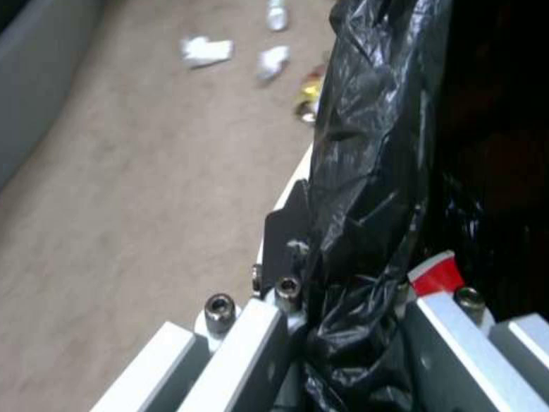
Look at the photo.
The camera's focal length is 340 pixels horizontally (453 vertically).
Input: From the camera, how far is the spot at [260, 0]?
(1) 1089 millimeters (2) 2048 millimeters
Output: 1
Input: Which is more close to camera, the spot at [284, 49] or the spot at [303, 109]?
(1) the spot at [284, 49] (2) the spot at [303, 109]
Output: 2
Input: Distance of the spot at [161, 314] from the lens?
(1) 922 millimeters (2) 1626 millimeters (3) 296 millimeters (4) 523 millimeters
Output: 4
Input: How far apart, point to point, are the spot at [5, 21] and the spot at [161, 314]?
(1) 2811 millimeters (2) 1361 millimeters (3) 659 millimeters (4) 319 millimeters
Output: 3
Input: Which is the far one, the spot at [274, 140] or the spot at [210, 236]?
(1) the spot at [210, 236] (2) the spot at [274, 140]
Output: 2
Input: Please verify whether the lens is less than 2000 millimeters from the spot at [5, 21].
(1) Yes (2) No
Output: 1
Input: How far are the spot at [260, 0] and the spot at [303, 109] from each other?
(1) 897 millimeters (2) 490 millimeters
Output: 2
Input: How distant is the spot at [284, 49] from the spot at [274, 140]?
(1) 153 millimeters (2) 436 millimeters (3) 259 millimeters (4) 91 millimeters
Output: 3
